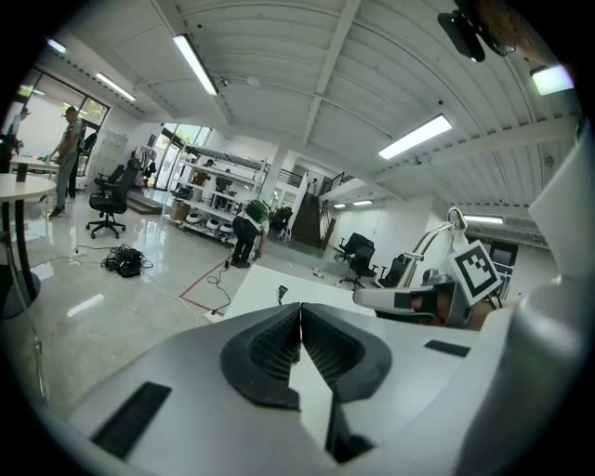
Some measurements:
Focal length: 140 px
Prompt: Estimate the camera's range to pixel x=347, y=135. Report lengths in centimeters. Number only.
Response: 213.9

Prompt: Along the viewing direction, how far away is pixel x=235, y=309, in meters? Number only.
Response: 0.272

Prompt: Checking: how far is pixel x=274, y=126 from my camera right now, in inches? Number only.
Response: 100.8

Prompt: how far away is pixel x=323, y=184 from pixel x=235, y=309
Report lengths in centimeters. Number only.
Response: 474.1

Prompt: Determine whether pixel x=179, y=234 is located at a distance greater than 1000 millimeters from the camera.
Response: Yep

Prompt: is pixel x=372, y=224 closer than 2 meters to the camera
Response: Nope

